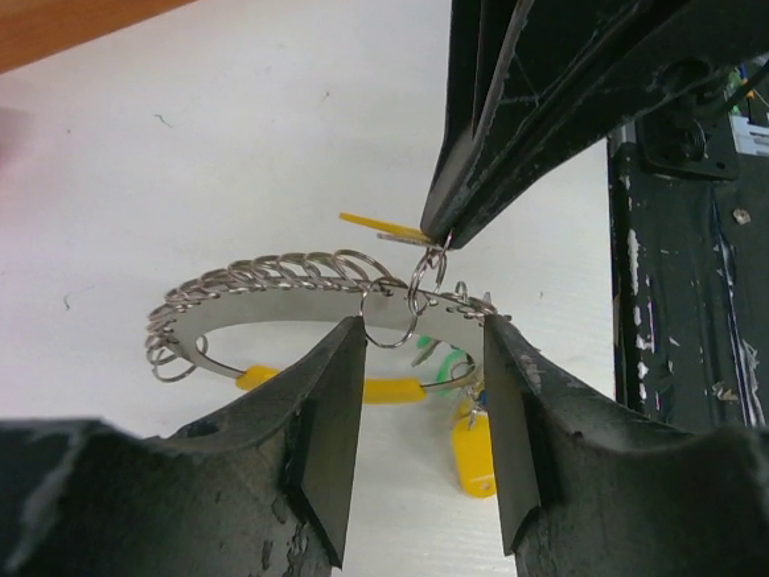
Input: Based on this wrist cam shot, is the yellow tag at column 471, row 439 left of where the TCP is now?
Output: nope
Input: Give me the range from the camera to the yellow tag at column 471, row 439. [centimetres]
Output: 24.7 centimeters
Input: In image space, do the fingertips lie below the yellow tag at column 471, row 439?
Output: nope
